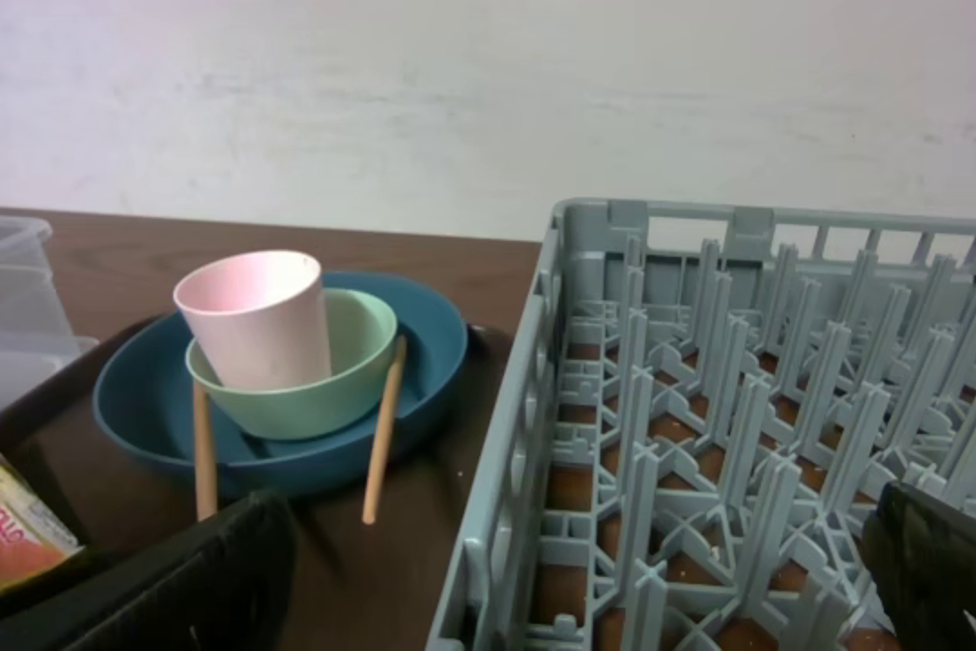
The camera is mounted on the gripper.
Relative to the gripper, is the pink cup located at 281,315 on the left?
Yep.
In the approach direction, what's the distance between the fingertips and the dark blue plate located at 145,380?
22.3 cm.
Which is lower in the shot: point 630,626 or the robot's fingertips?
Point 630,626.
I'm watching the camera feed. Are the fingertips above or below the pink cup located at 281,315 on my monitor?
Below.
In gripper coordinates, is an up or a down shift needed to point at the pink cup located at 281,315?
Down.
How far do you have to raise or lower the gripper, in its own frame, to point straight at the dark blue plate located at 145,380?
10.1 cm down.
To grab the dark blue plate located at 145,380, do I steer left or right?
Left.
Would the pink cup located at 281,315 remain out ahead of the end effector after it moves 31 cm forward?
Nope.
